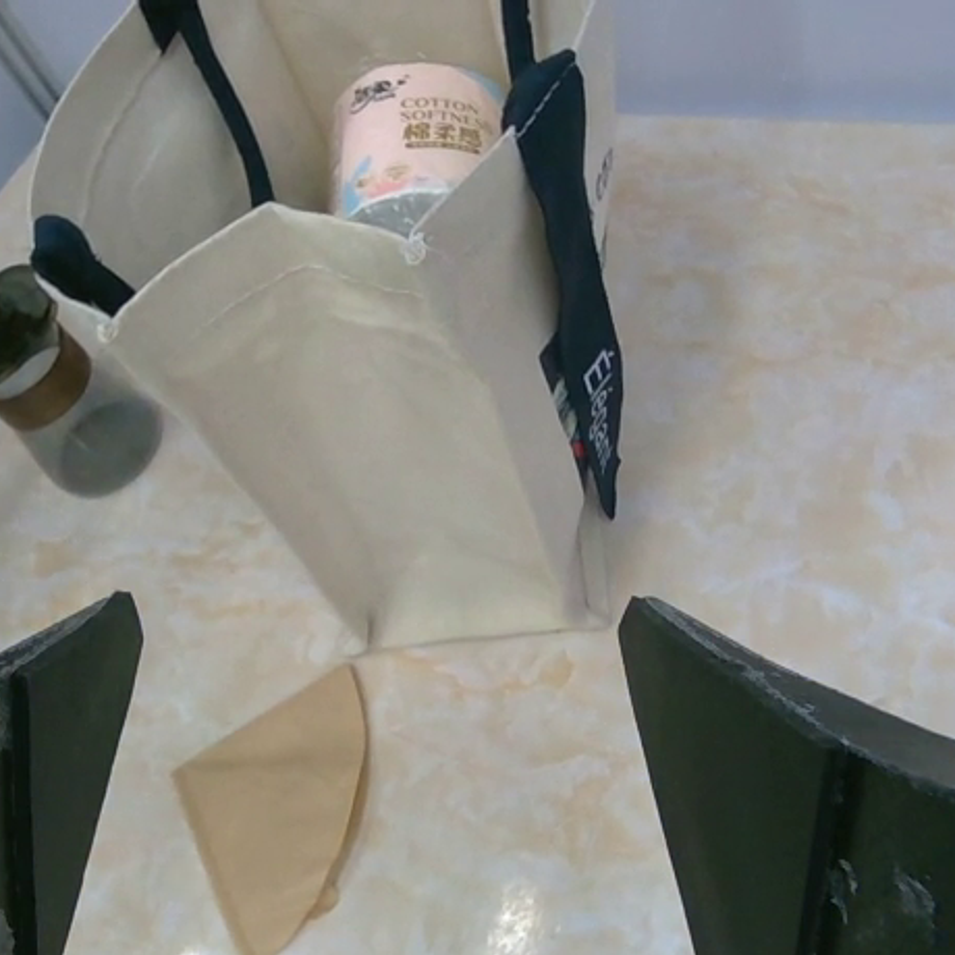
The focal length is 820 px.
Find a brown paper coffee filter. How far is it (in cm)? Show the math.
Location: (273, 794)
Opposite edges: (243, 726), (335, 876)
Apparent span = √((335 − 243)² + (876 − 726)²) = 176 px
Physical span ≈ 9.6 cm
Depth = focal length × physical span / apparent span = 820 × 9.6 / 176 = 44.7 cm
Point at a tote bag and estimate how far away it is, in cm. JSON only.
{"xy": [351, 364], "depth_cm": 31.7}
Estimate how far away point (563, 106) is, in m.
0.256
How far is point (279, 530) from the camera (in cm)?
35.3
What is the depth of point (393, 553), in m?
0.421
